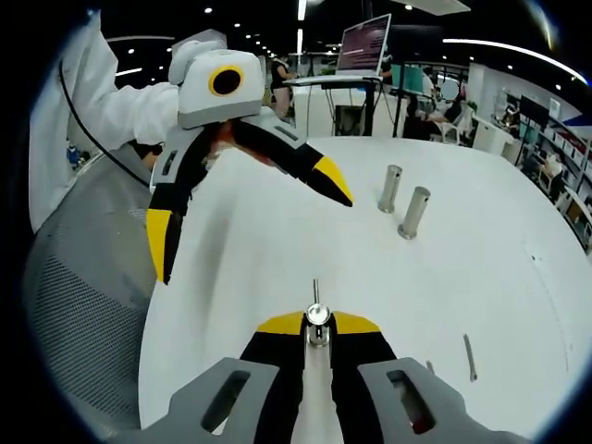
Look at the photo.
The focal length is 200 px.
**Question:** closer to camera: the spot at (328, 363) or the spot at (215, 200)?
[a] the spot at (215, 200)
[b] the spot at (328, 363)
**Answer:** [b]

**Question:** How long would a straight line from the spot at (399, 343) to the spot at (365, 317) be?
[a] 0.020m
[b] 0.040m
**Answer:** [b]

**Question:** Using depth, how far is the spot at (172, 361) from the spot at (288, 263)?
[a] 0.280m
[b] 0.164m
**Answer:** [b]

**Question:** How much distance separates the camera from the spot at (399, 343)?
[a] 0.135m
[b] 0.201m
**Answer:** [a]

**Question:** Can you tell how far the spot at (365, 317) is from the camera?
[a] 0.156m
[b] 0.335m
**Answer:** [a]

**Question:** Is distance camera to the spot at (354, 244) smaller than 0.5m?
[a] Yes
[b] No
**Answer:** [a]

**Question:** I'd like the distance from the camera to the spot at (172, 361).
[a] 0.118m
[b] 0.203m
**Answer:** [a]

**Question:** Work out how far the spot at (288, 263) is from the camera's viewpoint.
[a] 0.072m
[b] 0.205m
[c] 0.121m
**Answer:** [b]

